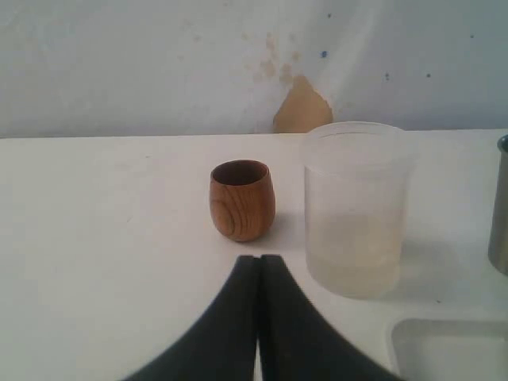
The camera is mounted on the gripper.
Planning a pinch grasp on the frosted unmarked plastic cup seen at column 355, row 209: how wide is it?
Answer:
It measures about 8.4 cm.
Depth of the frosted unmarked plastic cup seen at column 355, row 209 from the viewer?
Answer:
The frosted unmarked plastic cup seen at column 355, row 209 sits about 31.9 cm away.
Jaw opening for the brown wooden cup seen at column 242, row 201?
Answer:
The brown wooden cup seen at column 242, row 201: about 7.0 cm.
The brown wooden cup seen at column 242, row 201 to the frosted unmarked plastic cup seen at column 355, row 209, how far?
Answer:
Around 12.6 cm, point to point.
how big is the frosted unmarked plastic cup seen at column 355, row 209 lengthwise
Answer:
16.3 cm end to end.
